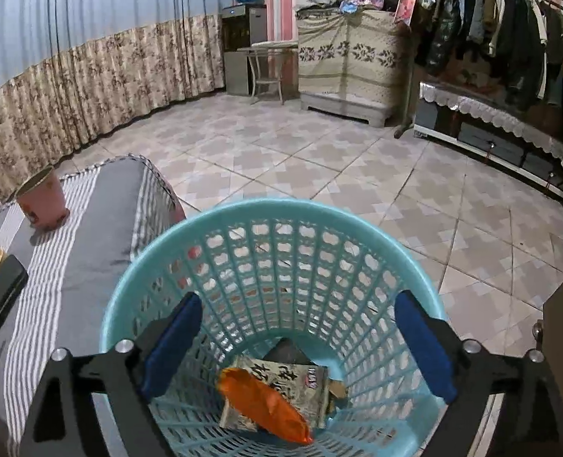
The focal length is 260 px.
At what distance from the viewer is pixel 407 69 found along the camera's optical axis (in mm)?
1470

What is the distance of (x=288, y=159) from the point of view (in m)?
1.339

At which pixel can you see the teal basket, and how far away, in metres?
(161,246), 0.206 metres

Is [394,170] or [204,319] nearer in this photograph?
[204,319]

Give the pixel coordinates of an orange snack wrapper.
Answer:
[265,404]

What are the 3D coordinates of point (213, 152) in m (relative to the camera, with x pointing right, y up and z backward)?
(-0.401, 0.442, -1.451)

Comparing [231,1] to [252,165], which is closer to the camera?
[252,165]

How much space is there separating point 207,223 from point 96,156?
2068 millimetres

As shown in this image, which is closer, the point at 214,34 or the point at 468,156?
the point at 468,156

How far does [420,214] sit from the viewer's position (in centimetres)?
97.8

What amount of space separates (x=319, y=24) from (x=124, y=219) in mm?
1894

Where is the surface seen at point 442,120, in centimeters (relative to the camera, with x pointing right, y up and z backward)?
(107.6, 72.4, -139.7)

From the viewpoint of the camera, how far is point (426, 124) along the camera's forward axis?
1.503m

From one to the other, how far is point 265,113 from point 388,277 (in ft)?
6.584

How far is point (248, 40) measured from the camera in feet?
6.815

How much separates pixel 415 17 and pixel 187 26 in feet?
6.989

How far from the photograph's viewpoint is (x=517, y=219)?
2.996ft

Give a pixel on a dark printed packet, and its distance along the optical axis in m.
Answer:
[292,377], 0.268 m

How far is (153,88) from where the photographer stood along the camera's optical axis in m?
2.088

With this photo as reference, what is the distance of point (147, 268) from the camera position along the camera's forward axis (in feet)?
0.641
